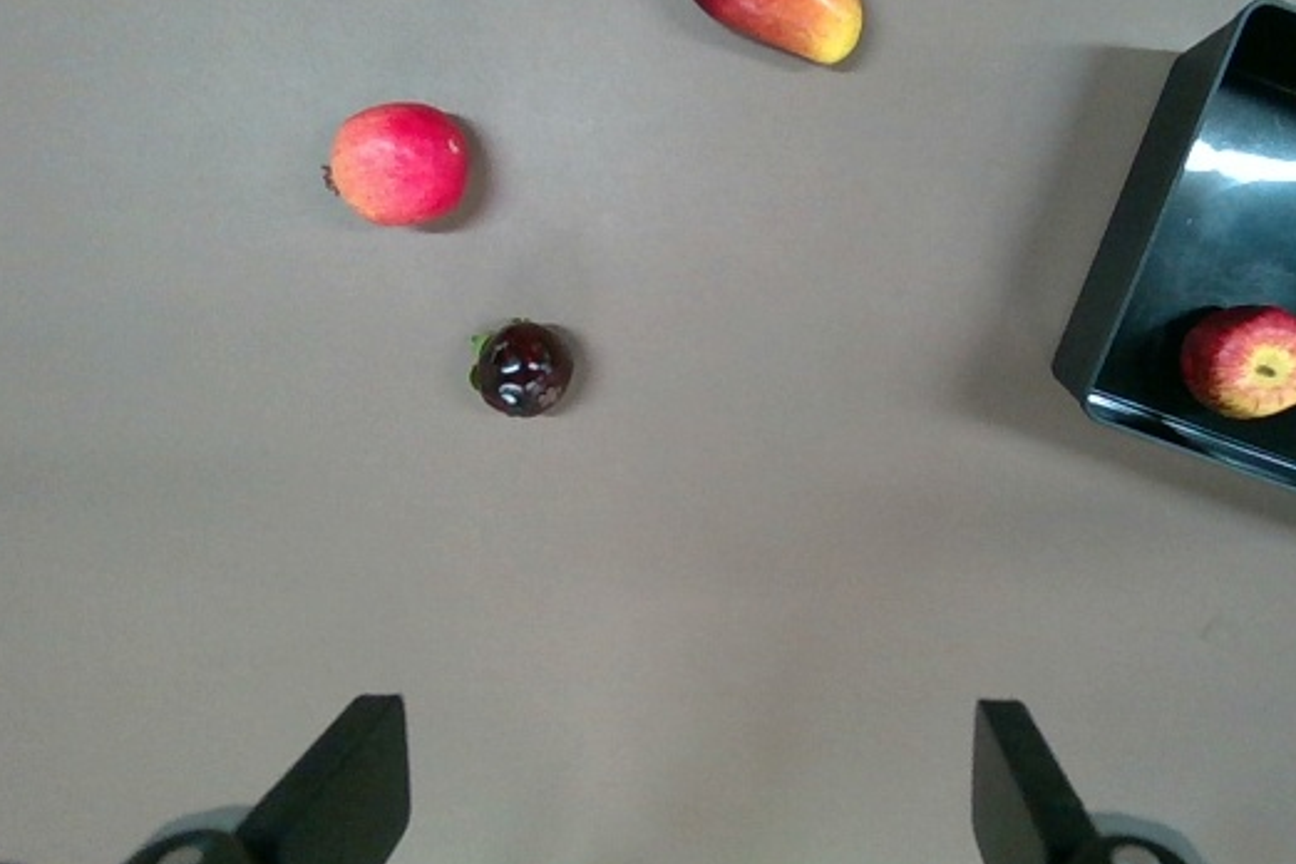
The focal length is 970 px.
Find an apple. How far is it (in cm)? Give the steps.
Position in the image: (1247, 361)
Endpoints: (1248, 306), (1248, 418)
Size in pixels = 418 - 306 = 112 px
True size: about 6.7 cm
Distance = focal length * true size / size in pixels = 970 * 6.7 / 112 = 58.0 cm
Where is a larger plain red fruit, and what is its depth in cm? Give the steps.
Position in the image: (398, 162)
Endpoints: (331, 163), (468, 163)
Size in pixels = 468 - 331 = 137 px
True size: about 7.8 cm
Distance = focal length * true size / size in pixels = 970 * 7.8 / 137 = 55.2 cm
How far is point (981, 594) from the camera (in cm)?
66.7
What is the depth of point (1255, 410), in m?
0.575
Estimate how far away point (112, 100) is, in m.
0.621
